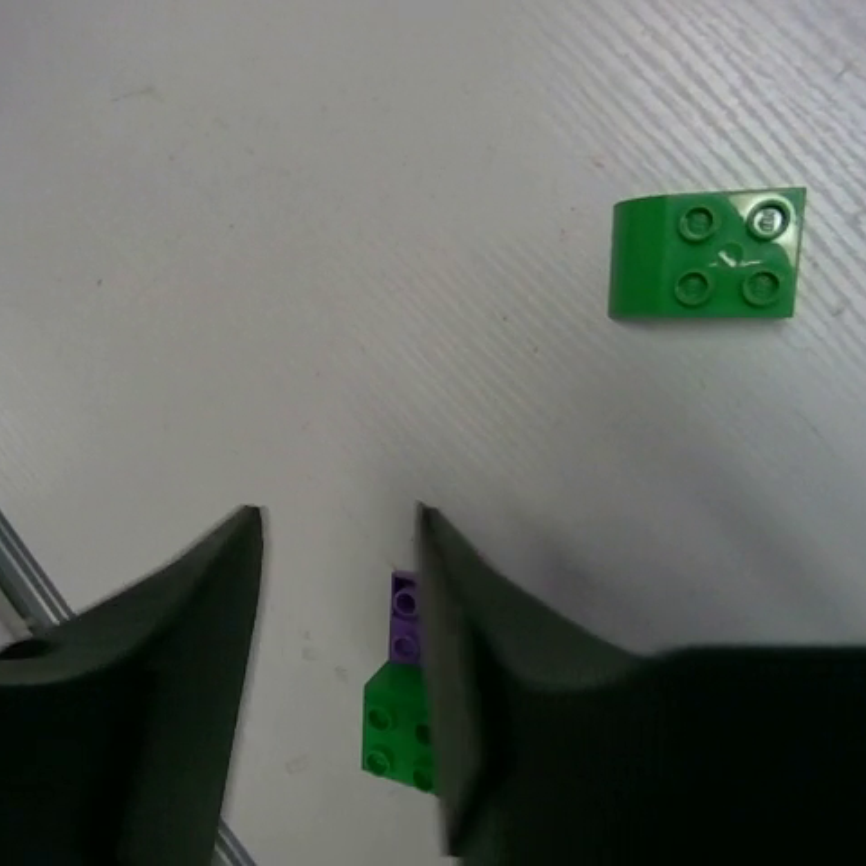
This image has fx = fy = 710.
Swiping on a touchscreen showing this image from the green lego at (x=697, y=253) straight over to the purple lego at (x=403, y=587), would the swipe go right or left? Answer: left
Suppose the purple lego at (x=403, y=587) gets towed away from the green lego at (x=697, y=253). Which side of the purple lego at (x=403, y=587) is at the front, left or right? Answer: left
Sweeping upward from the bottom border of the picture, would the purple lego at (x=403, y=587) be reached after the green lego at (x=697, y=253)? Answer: no
